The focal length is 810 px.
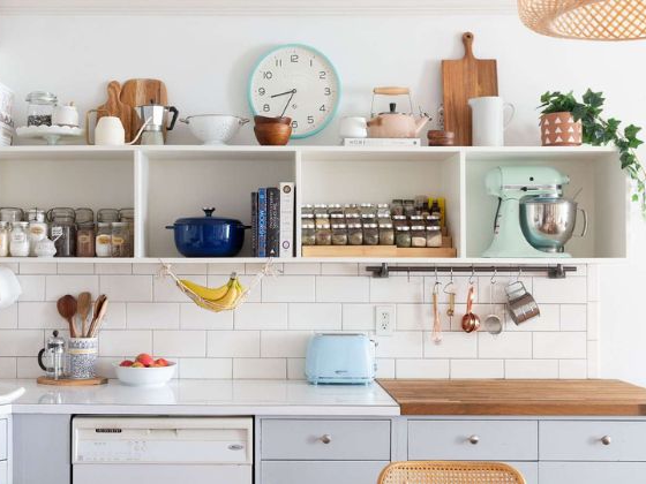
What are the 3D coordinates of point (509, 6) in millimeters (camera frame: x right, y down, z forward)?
(743, -942, 3280)

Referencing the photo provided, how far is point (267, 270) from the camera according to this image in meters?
3.10

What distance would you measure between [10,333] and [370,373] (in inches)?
56.4

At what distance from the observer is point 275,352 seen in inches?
127

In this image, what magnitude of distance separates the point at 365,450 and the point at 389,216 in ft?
2.95

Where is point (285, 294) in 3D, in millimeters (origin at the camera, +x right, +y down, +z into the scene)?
(-149, 209, 3235)

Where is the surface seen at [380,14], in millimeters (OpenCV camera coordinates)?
(229, -915, 3282)

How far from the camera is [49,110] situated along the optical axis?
3111 mm

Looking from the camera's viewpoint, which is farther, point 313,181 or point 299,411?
point 313,181

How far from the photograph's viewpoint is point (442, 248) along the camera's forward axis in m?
3.06

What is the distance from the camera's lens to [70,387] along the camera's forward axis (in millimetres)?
2973

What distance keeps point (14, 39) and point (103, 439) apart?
1.66 m

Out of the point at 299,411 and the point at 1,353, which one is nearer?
the point at 299,411

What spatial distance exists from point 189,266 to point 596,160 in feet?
5.45

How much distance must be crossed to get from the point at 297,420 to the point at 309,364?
0.43 meters

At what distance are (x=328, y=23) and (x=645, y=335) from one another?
179 centimetres

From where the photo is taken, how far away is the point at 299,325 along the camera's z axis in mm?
3233

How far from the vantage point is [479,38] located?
130 inches

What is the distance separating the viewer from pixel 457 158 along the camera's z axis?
3.03 m

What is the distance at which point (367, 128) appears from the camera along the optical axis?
3113mm
